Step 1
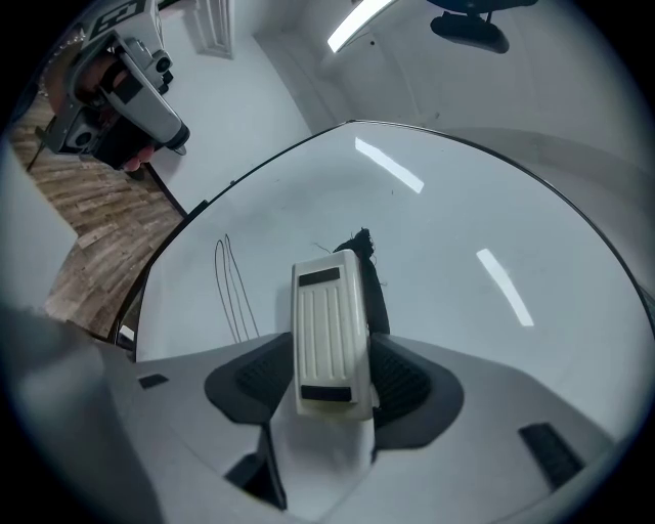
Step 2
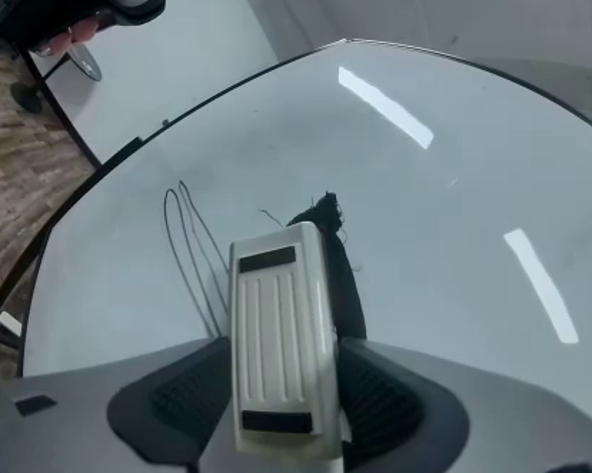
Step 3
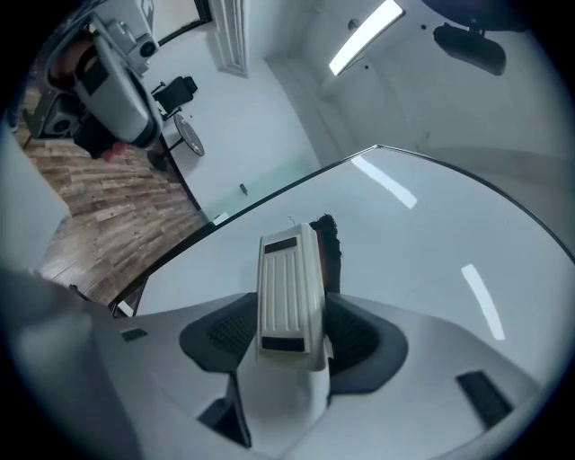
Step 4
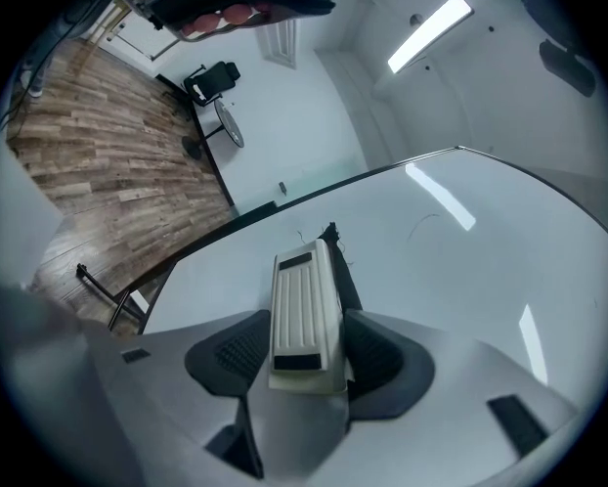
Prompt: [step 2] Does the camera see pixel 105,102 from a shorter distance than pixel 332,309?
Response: no

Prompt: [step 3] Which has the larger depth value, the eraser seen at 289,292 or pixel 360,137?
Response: pixel 360,137

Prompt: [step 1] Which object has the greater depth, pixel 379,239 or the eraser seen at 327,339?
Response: pixel 379,239

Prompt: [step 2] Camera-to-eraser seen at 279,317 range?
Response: 9.4 centimeters

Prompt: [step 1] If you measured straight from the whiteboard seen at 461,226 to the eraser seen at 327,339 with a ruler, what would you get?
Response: 16.5 centimeters

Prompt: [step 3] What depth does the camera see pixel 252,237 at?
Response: 25.4 centimeters

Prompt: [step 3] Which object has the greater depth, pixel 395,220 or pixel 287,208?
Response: pixel 287,208

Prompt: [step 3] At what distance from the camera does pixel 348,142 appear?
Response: 242.0 centimeters

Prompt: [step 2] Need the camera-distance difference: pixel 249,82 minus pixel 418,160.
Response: 23.6 centimeters

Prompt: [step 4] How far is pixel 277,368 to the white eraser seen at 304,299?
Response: 4.8 centimeters

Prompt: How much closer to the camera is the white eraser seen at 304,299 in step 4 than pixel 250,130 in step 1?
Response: 162.0 centimeters

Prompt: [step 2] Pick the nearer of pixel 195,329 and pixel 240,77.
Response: pixel 195,329

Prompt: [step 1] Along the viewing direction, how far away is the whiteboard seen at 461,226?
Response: 13.0 centimeters

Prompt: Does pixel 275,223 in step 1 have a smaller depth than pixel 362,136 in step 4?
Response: yes

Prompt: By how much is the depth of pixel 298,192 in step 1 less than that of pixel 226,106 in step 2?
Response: 10.1 centimeters

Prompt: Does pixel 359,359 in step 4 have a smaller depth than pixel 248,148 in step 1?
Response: yes

